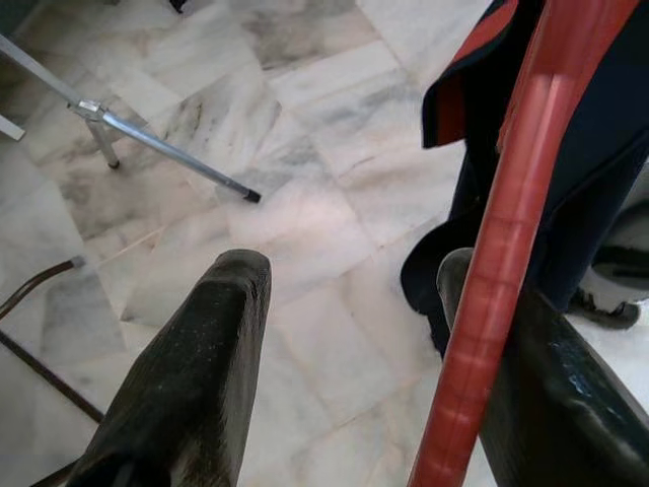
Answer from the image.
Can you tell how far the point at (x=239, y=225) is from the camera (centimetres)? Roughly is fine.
about 95 centimetres

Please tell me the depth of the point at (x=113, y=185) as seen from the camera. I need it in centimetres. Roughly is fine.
about 108 centimetres

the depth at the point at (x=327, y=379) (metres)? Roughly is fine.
about 0.79 metres

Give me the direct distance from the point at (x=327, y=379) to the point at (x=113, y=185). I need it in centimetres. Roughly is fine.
about 77 centimetres

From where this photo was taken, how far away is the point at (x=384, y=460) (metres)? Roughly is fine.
about 0.72 metres

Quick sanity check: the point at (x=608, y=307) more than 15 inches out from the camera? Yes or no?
yes

